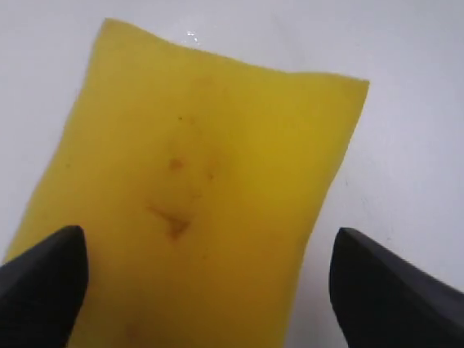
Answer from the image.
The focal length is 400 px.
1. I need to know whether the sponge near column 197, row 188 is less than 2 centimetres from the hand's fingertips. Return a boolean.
false
